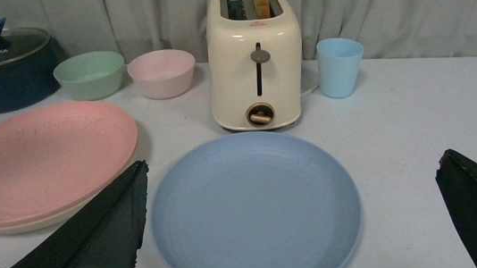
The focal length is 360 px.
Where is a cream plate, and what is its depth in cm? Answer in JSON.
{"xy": [8, 226], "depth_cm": 35.6}
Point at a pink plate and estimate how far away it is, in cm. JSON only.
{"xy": [45, 160], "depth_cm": 47.2}
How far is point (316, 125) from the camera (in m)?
0.54
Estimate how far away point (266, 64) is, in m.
0.46
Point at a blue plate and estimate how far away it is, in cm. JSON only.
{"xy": [257, 211], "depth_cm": 39.3}
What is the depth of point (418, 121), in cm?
54.2
